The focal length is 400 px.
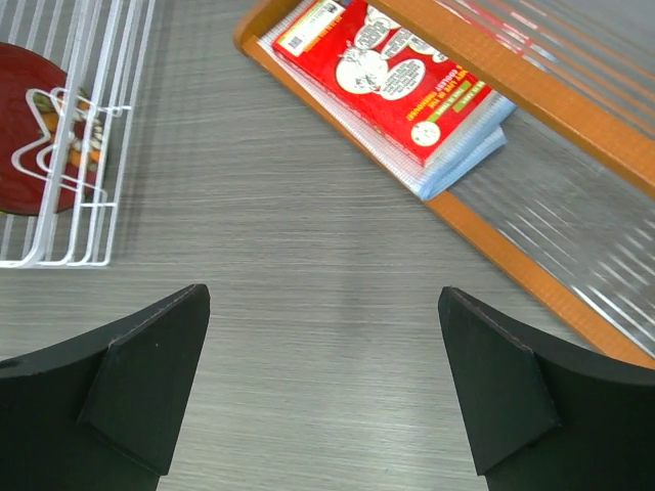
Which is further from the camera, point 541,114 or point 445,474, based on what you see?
point 445,474

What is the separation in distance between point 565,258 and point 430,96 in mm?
175

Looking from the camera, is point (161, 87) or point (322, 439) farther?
point (161, 87)

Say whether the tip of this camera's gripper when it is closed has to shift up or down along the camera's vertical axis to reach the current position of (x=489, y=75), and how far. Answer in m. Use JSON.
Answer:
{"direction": "up", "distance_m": 0.109}

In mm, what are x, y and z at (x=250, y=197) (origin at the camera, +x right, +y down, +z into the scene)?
(-79, -47, 402)

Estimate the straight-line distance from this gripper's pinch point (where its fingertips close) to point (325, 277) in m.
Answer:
0.22

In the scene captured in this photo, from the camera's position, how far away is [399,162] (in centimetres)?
34.3

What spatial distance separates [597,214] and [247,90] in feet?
1.16

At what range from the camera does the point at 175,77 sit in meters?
0.45

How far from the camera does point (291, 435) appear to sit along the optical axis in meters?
0.35

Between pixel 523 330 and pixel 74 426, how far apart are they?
98 mm

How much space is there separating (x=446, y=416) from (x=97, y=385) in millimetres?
308

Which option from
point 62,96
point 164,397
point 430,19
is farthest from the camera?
point 62,96

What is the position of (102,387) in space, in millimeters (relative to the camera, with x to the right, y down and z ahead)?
(-46, 29, 80)

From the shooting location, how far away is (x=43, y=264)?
411 mm

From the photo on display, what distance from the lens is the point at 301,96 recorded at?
388 mm

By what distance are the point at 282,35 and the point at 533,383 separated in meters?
0.39

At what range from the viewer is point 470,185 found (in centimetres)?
34.8

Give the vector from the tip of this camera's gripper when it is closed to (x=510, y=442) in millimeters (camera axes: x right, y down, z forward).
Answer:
(44, 27, -58)

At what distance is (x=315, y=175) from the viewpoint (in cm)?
39.2

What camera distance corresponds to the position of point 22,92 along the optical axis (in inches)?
14.41

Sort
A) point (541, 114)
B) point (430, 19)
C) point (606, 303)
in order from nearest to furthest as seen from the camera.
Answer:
1. point (541, 114)
2. point (430, 19)
3. point (606, 303)

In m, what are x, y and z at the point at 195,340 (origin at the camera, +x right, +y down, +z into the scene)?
(-0.045, 0.032, 0.135)

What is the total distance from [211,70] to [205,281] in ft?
0.78

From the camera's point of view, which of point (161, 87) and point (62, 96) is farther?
point (161, 87)

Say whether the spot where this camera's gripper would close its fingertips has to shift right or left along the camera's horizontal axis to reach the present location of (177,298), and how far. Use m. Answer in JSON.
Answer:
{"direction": "left", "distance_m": 0.044}

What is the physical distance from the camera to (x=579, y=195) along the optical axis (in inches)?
12.99
